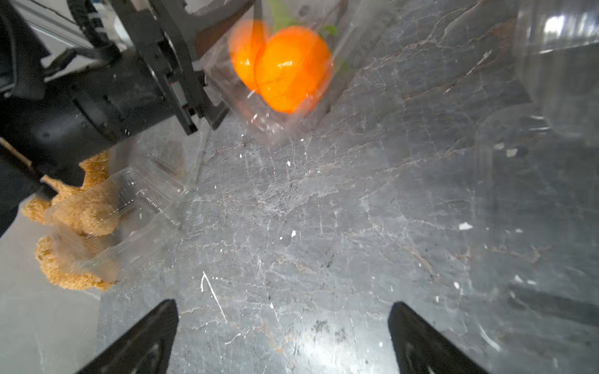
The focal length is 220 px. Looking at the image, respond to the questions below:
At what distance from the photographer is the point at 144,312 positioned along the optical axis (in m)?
0.35

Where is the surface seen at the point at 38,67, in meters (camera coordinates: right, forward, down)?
(-0.166, 0.127, -0.071)

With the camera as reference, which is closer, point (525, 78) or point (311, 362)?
point (525, 78)

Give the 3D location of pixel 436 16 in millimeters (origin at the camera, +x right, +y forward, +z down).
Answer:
(103, 172, -121)

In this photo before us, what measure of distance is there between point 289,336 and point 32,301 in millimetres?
567

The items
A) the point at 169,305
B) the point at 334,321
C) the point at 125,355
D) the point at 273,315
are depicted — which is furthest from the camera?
the point at 273,315

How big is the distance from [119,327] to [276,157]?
44.7 centimetres

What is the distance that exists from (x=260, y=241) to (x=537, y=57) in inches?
9.86

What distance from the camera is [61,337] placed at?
439mm

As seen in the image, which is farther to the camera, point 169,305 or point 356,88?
point 356,88

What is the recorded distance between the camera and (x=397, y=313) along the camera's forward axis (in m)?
0.10

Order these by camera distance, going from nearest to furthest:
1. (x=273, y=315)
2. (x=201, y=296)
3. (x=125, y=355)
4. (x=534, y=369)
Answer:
(x=125, y=355)
(x=534, y=369)
(x=273, y=315)
(x=201, y=296)

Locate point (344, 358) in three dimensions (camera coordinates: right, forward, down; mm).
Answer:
(38, 187, 137)

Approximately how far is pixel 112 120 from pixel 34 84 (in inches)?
1.65

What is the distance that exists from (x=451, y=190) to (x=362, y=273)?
8.9 cm

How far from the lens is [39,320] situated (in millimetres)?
410

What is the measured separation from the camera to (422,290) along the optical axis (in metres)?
0.16

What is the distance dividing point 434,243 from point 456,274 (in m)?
0.02

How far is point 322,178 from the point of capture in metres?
0.21

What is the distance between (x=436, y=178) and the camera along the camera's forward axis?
16.5 centimetres

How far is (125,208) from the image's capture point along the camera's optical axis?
0.40 m

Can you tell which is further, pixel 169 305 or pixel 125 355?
pixel 169 305

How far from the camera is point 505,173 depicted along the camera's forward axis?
148mm
